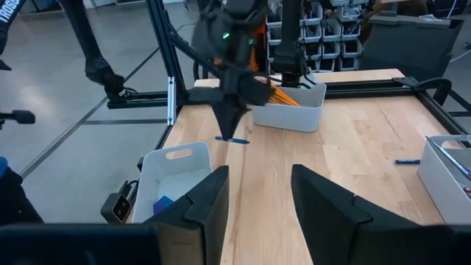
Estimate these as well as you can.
Input: how far is the scissors bin at column 445, row 182 off the gripper centerline, left or right? A rough figure will do.
Output: Right: 13 inches
Input: Looking at this wrist-camera photo, should the end effector go up or down to be pointed right at the scissors bin at column 445, row 182?
Output: Down
Input: Determine if the end effector, advanced 5 inches along its pointing direction, would still be short of the scissors bin at column 445, row 182.
Output: Yes
